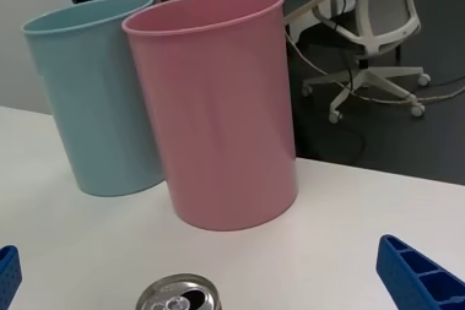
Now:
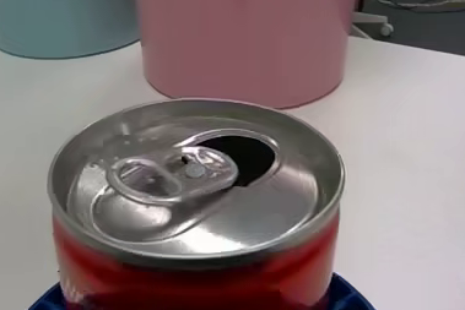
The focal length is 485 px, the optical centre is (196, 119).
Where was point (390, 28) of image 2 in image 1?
[427, 78]
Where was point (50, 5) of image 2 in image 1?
[111, 165]
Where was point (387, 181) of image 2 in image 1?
[300, 274]
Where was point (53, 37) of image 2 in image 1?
[114, 183]
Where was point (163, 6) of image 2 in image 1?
[174, 175]
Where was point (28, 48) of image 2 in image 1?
[100, 190]
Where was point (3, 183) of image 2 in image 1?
[94, 287]
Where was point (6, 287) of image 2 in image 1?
out of view
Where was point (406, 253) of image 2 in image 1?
out of view
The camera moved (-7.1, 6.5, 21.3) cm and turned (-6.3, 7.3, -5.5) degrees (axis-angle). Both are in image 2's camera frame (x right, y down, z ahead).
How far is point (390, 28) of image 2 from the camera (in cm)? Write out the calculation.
Same point in image 1: (427, 78)
Lens distortion: small
Corrected for the turn = (427, 78) rotated by (6.3, -7.3, 5.5) degrees = (363, 46)
Disparity in x = 363 - 390 = -27 px
Pixels from centre = 363 - 196 = 167 px
Depth = (focal length * move right - pixels from centre * move ahead) / disparity = (485 * (-7.1) - 167 * 21.3) / (-27) = (-3443.5 - 3557.1) / (-27) = -7000.6 / (-27) = 259.3 cm
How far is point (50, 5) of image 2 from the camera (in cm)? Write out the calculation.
Same point in image 1: (111, 165)
Lens distortion: small
Corrected for the turn = (111, 165) rotated by (6.3, -7.3, 5.5) degrees = (44, 101)
Disparity in y = 101 - 5 = 96 px
Pixels from centre = 101 - 119 = -18 px
Depth = (focal length * move down - pixels from centre * move ahead) / disparity = (485 * 6.5 - (-18) * 21.3) / 96 = (3152.5 - (-383.4)) / 96 = 3535.9 / 96 = 36.8 cm
